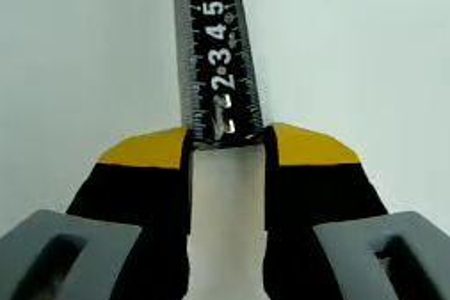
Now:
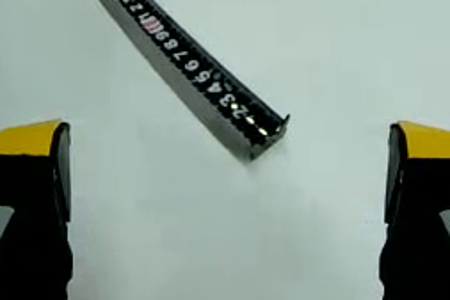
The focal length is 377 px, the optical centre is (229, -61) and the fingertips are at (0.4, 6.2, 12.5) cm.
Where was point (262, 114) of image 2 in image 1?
[244, 105]
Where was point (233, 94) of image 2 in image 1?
[231, 54]
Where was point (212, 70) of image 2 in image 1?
[229, 6]
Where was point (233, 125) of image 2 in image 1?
[201, 95]
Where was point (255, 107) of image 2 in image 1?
[243, 89]
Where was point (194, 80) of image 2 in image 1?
[199, 8]
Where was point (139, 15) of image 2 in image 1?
out of view
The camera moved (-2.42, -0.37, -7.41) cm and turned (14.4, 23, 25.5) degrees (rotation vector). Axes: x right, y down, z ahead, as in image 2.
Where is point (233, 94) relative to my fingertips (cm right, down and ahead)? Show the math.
Same point in image 1: (231, 54)
Lens distortion: too large to triangulate
Estimated depth ≈ 18.3 cm
Right of the camera ≈ 0.2 cm
Down from the camera ≈ 8.0 cm
From the fingertips = (right, down, depth) - fingertips = (0.2, 8.0, 18.3) - (0.4, 6.2, 12.5) = (-0.2, 1.8, 5.8) cm
If I closed now, would that point be between the fingertips? no
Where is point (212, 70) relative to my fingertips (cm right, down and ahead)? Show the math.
Same point in image 1: (229, 6)
Lens distortion: small
Corrected for the turn = (229, 6) rotated by (-14.4, -23, -25.5) degrees = (126, 146)
Parallax in x = 126 - 212 = -86 px
Pixels from centre = 126 - 229 = -103 px
Depth = (focal length · move right - pixels from centre · move ahead) / parallax = (377 · (-2.42) - (-103) · (-7.41)) / (-86) = (-912.34 - 763.23) / (-86) = -1675.57 / (-86) = 19.5 cm
Right of the camera ≈ -0.9 cm
Down from the camera ≈ 7.1 cm
From the fingertips = (right, down, depth) - fingertips = (-0.9, 7.1, 19.5) - (0.4, 6.2, 12.5) = (-1.3, 0.9, 7.0) cm
If I closed now, would that point be between the fingertips? no
